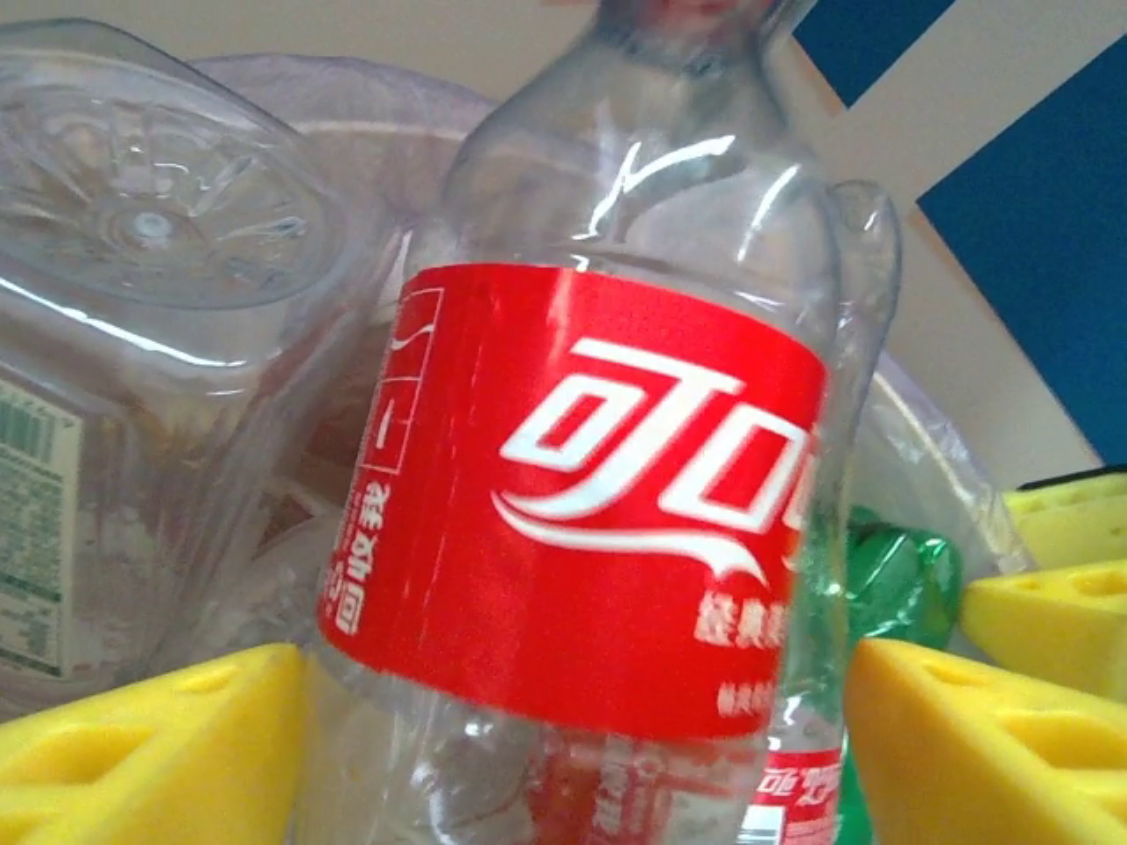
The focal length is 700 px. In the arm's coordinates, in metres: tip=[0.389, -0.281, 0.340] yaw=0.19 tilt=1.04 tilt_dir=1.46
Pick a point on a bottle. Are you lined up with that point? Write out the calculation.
Bottle: at (793, 810)
Going straight down, the gripper lands at: (524, 697)
Offset right in the picture ≈ 0.052 m
Offset up in the picture ≈ -0.016 m
Picture right, in the arm's axes = (cos(yaw), sin(yaw)) = (cos(0.19), sin(0.19)) = (0.982, 0.189)
Picture up, in the arm's axes = (-sin(yaw), cos(yaw)) = (-0.189, 0.982)
Move = offset right × picture right + offset up × picture up = 0.052 × (0.982, 0.189) + (-0.016) × (-0.189, 0.982) = (0.054, -0.006) m
New position = tip + move = (0.389, -0.281) + (0.054, -0.006) = (0.443, -0.287) m
Distance to move = √(0.054² + (-0.006)²) = 0.054 m
Lined up (within 0.02 m)? 0.054 ≥ 0.02, so no
